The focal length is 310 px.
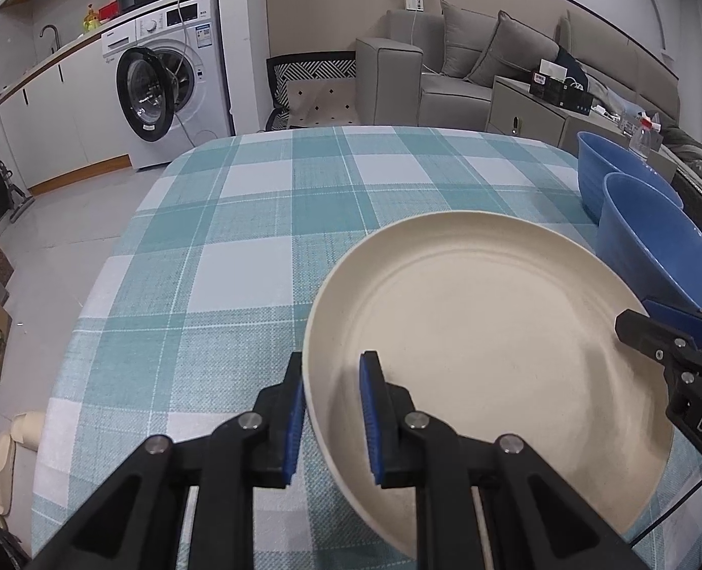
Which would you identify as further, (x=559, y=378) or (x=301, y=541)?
(x=559, y=378)

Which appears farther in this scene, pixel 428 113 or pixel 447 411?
pixel 428 113

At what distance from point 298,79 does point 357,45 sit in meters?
0.429

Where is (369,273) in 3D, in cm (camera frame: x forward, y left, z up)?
(16.1, -0.9, 0.6)

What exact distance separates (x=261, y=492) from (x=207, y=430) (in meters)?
0.045

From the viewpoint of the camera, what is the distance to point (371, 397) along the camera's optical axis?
0.292 feet

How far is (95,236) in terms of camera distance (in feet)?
3.208

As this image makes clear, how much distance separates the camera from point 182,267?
224mm

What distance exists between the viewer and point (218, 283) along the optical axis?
0.214 metres

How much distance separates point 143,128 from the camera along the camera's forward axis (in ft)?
3.533

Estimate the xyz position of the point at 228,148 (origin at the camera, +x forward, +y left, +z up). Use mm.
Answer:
(384, 172, 194)

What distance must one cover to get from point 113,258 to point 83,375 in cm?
12.6

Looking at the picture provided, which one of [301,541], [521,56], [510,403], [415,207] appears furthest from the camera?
[521,56]

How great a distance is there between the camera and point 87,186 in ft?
4.277

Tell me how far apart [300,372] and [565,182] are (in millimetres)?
457

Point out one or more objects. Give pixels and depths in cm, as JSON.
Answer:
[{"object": "round matte cream plate", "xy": [485, 343], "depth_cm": 15.1}]

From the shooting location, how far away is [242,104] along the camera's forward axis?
1239 millimetres

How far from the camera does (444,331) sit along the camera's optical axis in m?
0.153
